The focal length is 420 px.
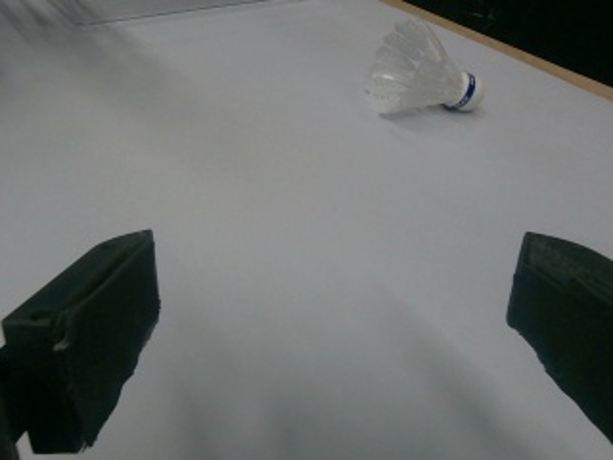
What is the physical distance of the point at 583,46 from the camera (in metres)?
0.908

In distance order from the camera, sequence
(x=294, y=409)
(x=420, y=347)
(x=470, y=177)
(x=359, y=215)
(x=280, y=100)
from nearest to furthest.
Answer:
(x=294, y=409) → (x=420, y=347) → (x=359, y=215) → (x=470, y=177) → (x=280, y=100)

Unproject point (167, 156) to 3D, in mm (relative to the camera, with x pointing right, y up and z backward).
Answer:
(-77, 41, -228)

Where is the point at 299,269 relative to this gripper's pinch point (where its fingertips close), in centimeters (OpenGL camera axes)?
(-0.8, -1.1, -7.2)

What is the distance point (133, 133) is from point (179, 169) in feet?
0.145

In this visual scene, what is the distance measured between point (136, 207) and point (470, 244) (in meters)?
0.165

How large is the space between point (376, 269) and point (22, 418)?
150 mm

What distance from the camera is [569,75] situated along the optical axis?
15.34 inches

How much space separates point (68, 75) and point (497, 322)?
0.979ft

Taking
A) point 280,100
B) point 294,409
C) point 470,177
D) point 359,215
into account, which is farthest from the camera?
point 280,100

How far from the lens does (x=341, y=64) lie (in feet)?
1.127

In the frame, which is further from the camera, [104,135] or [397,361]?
[104,135]

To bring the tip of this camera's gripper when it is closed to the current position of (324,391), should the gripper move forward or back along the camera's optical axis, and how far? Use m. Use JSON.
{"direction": "forward", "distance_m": 0.035}

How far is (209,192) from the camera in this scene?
8.35 inches

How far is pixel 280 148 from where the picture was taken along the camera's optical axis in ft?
0.813

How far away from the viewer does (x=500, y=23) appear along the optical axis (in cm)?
90.1

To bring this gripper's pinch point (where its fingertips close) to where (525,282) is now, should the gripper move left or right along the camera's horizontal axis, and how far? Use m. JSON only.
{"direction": "right", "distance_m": 0.041}

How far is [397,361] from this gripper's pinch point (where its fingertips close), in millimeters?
71

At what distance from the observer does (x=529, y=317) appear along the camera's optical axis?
87 mm

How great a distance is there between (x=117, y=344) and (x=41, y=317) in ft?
0.056

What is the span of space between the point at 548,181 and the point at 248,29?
27.2 centimetres

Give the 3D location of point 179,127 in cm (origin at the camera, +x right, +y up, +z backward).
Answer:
(-7.7, 6.2, -24.9)

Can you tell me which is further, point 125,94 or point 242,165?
point 125,94

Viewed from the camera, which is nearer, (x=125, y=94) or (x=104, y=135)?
(x=104, y=135)

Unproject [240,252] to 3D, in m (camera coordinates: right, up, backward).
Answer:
(-0.030, -0.010, -0.187)

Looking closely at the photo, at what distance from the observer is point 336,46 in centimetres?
36.7

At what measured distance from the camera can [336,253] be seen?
7.66 inches
